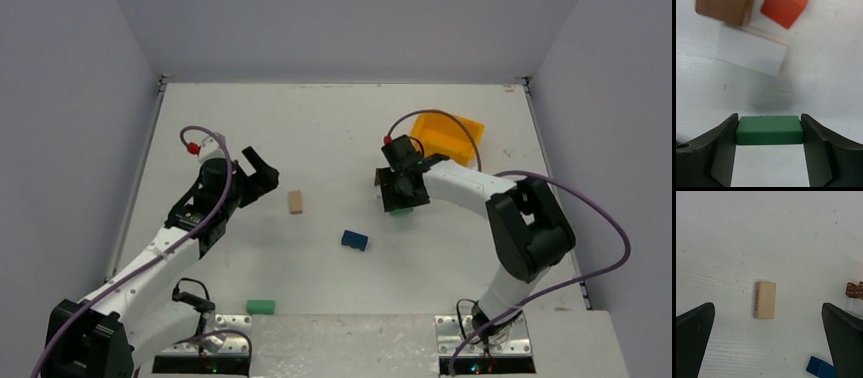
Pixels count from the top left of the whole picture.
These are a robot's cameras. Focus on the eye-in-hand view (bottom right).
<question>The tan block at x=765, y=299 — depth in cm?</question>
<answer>approx. 28.9 cm</answer>
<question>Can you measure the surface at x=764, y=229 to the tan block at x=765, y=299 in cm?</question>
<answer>approx. 12.1 cm</answer>
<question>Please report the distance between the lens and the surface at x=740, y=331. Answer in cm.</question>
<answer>approx. 27.9 cm</answer>
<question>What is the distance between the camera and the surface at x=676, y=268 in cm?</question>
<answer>approx. 24.3 cm</answer>
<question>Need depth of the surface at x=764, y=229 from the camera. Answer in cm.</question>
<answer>approx. 31.1 cm</answer>
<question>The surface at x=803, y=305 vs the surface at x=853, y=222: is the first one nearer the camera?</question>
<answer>yes</answer>
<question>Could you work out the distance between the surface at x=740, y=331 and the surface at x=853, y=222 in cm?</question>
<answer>approx. 37.2 cm</answer>
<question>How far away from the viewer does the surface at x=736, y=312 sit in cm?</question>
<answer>approx. 27.9 cm</answer>
